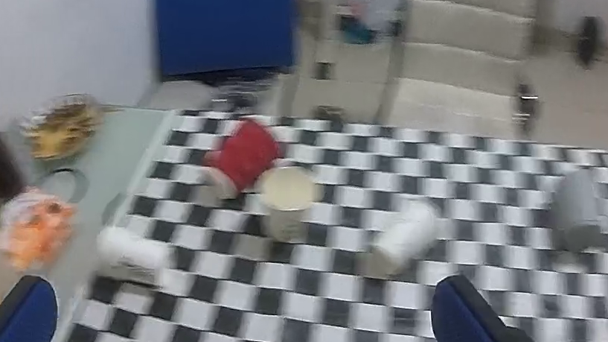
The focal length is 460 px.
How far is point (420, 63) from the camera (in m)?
1.33
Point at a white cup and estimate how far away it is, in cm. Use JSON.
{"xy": [414, 229], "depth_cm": 55.8}
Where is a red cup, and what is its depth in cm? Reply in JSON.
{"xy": [248, 151], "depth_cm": 68.2}
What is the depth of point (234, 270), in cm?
61.2
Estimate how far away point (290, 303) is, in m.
0.57
